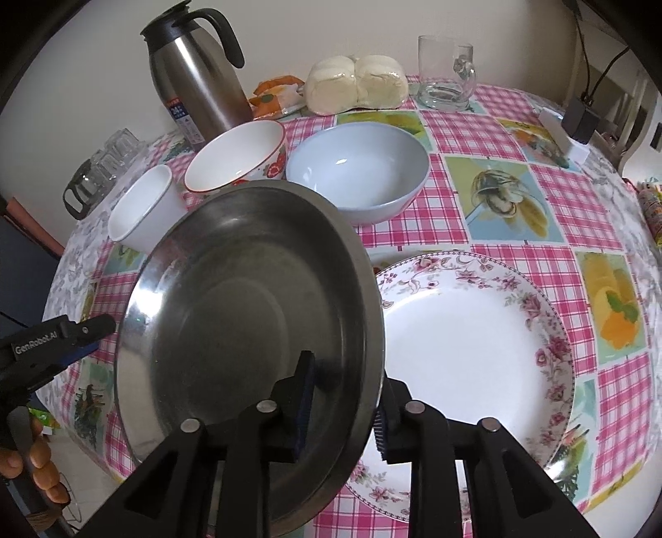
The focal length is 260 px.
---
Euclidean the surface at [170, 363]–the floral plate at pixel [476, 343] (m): 0.236
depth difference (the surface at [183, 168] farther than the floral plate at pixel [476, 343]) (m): 0.173
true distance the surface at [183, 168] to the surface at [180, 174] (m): 0.018
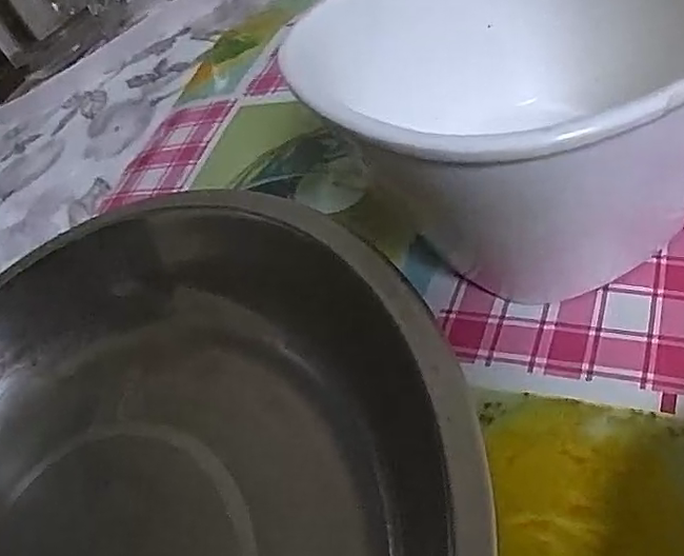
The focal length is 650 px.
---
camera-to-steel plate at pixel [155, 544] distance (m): 0.152
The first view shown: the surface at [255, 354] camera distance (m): 0.156
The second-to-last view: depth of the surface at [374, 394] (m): 0.088
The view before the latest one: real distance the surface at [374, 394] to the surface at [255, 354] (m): 0.095
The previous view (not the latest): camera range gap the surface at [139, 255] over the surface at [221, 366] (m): 0.104
